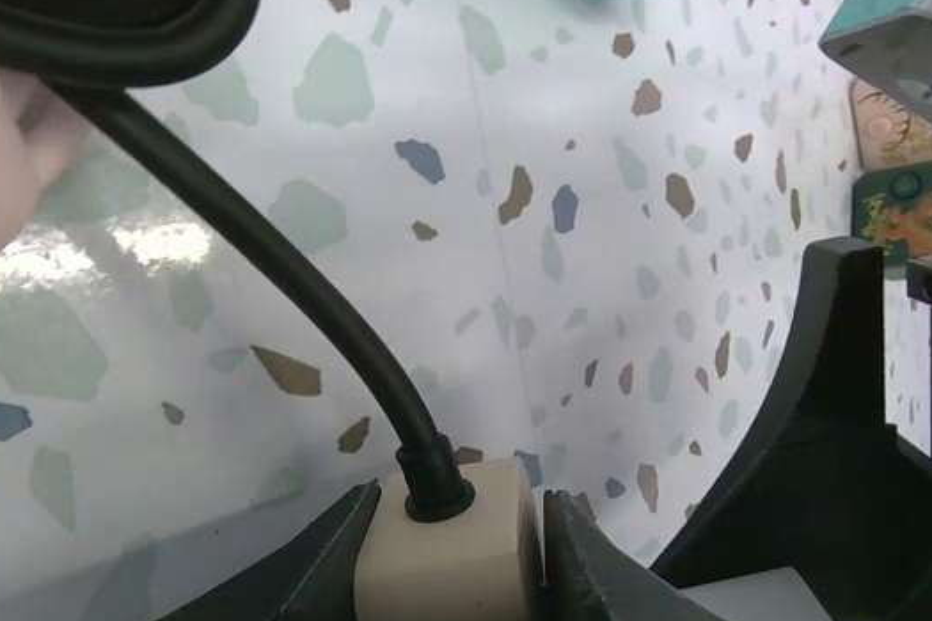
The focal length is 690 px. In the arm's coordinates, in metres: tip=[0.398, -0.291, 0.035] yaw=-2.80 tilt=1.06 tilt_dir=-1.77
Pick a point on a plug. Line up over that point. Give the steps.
Plug: pixel (446, 593)
Spot straight below the gripper: (385, 490)
Offset right in the picture ≈ -0.026 m (measured in the arm's xy plane; from this camera angle, the point appears right of the landing spot)
Offset up in the picture ≈ -0.008 m
Picture right, in the arm's axes = (cos(yaw), sin(yaw)) = (cos(-2.80), sin(-2.80)) = (-0.942, -0.335)
Picture up, in the arm's axes = (-sin(yaw), cos(yaw)) = (0.335, -0.942)
Move = offset right × picture right + offset up × picture up = -0.026 × (-0.942, -0.335) + (-0.008) × (0.335, -0.942) = (0.022, 0.016) m
Target = tip + move = (0.398, -0.291) + (0.022, 0.016) = (0.420, -0.275) m
Distance to move = √(0.022² + 0.016²) = 0.027 m
Lined up already (within 0.02 m)? 0.027 ≥ 0.02, so no
